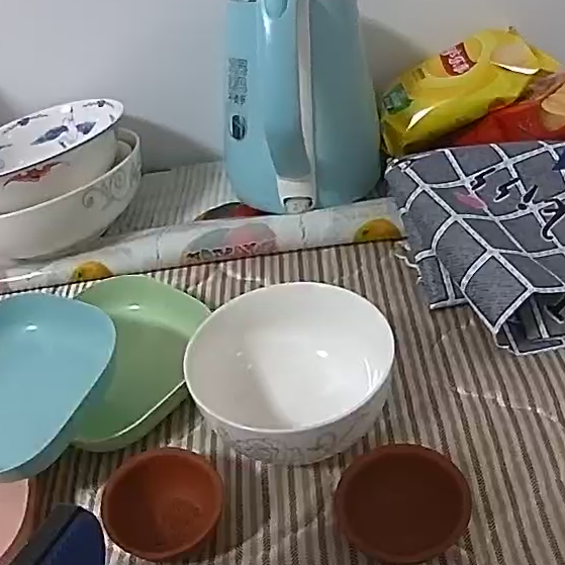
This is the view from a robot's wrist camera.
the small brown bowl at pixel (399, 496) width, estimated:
2.8 in
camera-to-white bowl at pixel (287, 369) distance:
15.8 in
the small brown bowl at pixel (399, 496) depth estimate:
13.1 in
